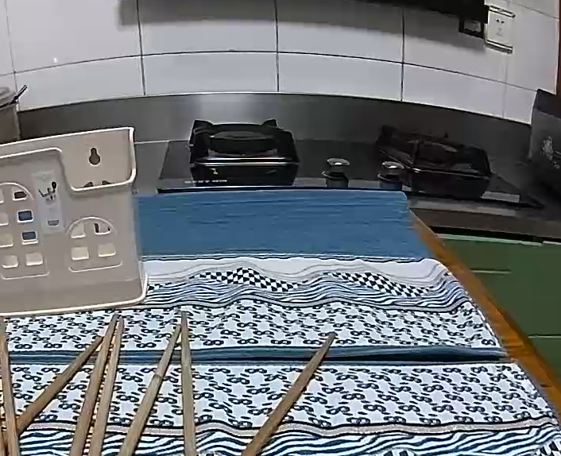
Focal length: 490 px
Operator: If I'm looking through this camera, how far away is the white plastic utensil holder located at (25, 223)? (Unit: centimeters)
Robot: 35.1 cm
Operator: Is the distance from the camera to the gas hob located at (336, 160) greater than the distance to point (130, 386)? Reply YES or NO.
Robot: YES
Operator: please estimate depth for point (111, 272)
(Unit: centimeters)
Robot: 38.6 cm
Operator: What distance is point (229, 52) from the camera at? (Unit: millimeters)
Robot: 1176 mm
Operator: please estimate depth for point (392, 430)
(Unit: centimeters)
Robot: 27.9 cm
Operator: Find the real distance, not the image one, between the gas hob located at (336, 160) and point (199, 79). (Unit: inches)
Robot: 18.8 in
